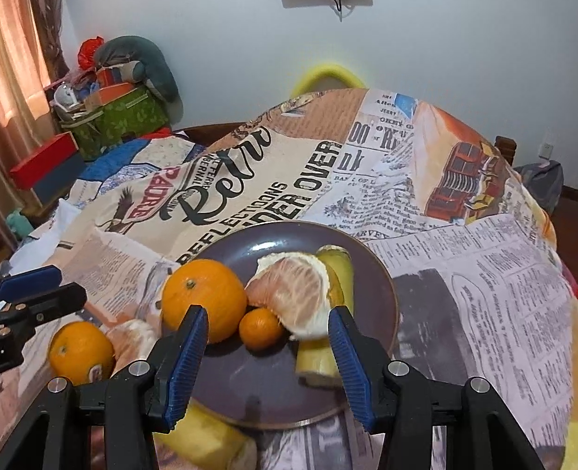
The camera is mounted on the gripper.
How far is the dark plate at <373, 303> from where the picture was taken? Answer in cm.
Roughly 21.9 cm.
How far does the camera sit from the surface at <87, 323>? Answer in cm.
Close to 19.2 cm.
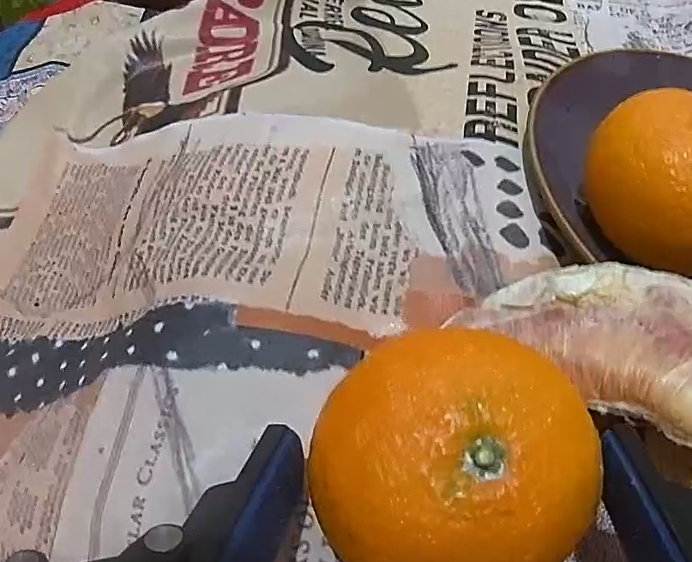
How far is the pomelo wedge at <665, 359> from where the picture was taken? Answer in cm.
Roughly 11.0 cm.
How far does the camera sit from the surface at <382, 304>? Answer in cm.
Close to 16.3 cm.
